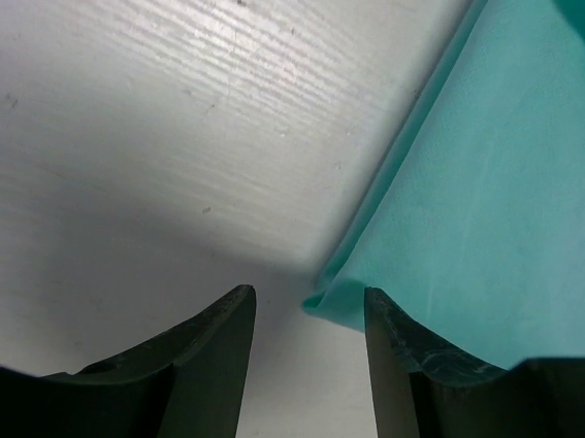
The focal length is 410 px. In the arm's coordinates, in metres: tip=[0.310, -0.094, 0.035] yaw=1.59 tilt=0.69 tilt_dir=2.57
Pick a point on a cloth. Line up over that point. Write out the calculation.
Cloth: at (508, 221)
Spot straight below the gripper: (286, 274)
Offset right in the picture: about 0.112 m
Offset up in the picture: about 0.013 m
Picture right, in the arm's axes = (cos(yaw), sin(yaw)) = (cos(1.59), sin(1.59)) = (-0.019, 1.000)
Picture up, in the arm's axes = (-sin(yaw), cos(yaw)) = (-1.000, -0.019)
Move = offset right * picture right + offset up * picture up = 0.112 * (-0.019, 1.000) + 0.013 * (-1.000, -0.019) = (-0.015, 0.112) m
Target = tip + move = (0.310, -0.094) + (-0.015, 0.112) = (0.295, 0.018) m
Distance to move = sqrt((-0.015)^2 + 0.112^2) = 0.113 m
Already lined up (within 0.02 m)? 0.113 >= 0.02, so no
